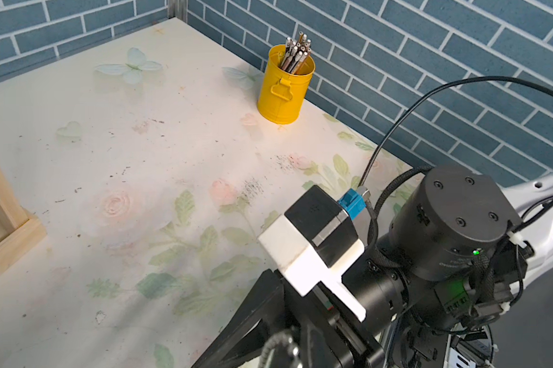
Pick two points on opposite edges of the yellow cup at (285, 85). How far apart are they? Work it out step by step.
Real size ≈ 8.3 cm
Edges: (264, 78), (305, 93)
Size in the image = √((305 − 264)² + (93 − 78)²) = 44 px
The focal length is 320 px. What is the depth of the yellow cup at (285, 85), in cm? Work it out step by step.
Depth = focal length × real size ÷ size in the image = 320 × 8.3 ÷ 44 = 60.4 cm
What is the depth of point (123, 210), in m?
0.449
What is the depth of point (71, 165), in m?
0.468
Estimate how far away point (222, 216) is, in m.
0.486
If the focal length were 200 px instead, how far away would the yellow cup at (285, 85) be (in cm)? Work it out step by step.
Depth = focal length × real size ÷ size in the image = 200 × 8.3 ÷ 44 = 37.7 cm
